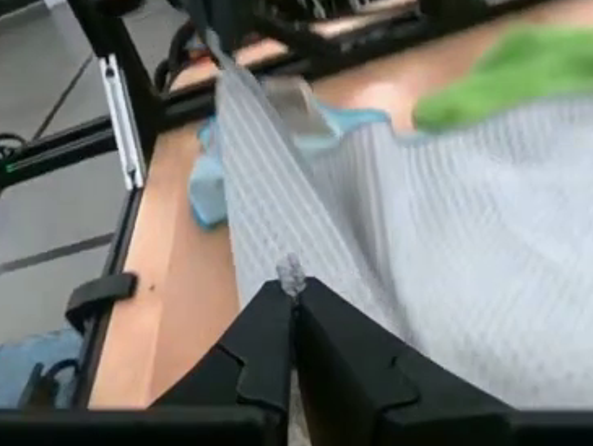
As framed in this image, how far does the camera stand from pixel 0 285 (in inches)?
79.10

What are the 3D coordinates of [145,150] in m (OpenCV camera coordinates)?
(-0.173, -0.082, 0.584)

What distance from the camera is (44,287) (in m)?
1.919

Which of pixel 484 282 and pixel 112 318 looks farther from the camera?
pixel 112 318

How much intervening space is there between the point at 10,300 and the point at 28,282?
0.094m

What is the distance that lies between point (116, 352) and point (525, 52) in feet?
1.257

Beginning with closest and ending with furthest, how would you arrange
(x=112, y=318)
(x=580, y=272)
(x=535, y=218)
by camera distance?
(x=580, y=272)
(x=535, y=218)
(x=112, y=318)

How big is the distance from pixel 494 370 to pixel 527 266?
71 mm

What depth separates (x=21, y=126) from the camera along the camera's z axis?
3.075 meters

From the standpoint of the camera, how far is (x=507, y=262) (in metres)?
0.292

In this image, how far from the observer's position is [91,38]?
539 millimetres

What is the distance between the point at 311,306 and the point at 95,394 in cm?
29.8

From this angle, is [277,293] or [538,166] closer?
[277,293]

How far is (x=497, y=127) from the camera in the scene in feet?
1.196

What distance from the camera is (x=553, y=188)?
1.067 ft

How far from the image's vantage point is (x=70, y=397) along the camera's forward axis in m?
0.338

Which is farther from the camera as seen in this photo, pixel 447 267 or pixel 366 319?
pixel 447 267

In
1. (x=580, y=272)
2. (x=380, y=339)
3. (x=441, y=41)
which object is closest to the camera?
(x=380, y=339)

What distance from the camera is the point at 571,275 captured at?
0.897 ft

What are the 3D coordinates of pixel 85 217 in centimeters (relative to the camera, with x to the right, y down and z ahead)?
(-93.1, -2.5, 223.2)

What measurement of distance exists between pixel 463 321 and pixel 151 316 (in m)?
0.219

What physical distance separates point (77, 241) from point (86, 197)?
335 mm

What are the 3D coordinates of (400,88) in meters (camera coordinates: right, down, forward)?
(0.100, -0.132, 0.527)
